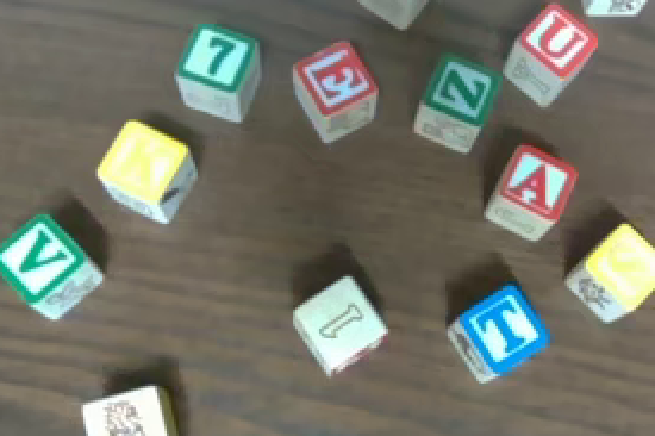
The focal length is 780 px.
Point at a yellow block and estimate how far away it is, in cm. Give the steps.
Pixel: (144, 158)
Endpoints: (126, 193), (157, 132)
Apparent span = √((157 - 126)² + (193 - 132)²) = 68 px
Physical span ≈ 3.1 cm
Depth = focal length · physical span / apparent span = 780 · 3.1 / 68 = 35.6 cm
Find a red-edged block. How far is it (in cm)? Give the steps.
Pixel: (546, 60)
Endpoints: (517, 86), (581, 22)
Apparent span = √((581 - 517)² + (86 - 22)²) = 91 px
Physical span ≈ 4.2 cm
Depth = focal length · physical span / apparent span = 780 · 4.2 / 91 = 36.0 cm
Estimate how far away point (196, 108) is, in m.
0.38
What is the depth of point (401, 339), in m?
0.36
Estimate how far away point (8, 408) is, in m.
0.34
